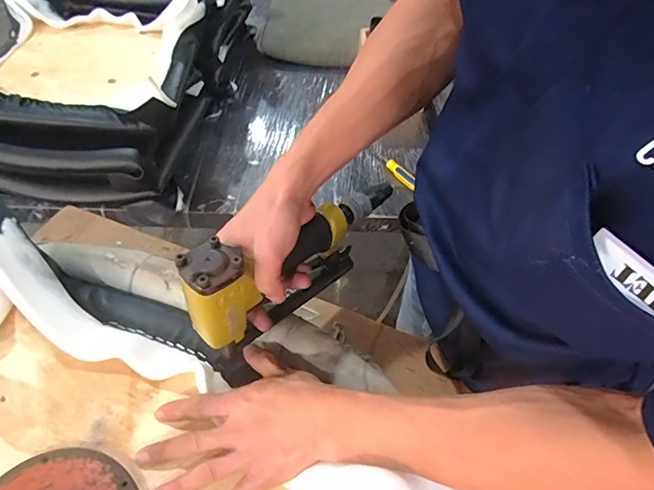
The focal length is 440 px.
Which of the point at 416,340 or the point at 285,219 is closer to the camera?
the point at 285,219

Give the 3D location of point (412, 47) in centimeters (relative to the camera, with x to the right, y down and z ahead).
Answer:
(7.4, -16.9, 38.2)

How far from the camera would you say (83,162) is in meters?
0.94

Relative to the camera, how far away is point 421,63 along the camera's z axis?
1.268 ft

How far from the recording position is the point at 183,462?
39.3cm

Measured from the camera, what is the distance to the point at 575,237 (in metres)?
0.19

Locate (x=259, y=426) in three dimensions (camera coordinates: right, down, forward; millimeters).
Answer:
(-56, 152, 371)

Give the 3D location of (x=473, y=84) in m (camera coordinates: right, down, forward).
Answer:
(0.096, -0.105, 0.292)

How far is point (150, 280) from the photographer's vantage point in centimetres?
49.9

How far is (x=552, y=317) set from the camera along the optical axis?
0.27 metres

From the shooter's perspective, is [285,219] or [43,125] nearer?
[285,219]

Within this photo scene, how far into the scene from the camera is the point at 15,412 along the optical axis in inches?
16.79

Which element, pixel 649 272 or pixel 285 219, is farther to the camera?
pixel 285 219

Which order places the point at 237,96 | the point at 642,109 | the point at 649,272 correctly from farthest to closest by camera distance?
the point at 237,96, the point at 649,272, the point at 642,109

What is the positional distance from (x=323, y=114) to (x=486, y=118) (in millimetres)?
160

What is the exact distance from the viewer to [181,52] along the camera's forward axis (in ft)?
3.49

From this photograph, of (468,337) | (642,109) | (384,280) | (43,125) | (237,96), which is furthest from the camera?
(384,280)

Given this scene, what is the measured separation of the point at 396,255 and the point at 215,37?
42.99 inches

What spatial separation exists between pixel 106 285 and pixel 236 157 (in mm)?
708

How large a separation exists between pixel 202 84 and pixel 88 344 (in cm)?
93.2

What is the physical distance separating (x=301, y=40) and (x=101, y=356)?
1.25 m

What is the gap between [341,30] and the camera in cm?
146.8

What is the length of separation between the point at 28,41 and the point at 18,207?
390mm
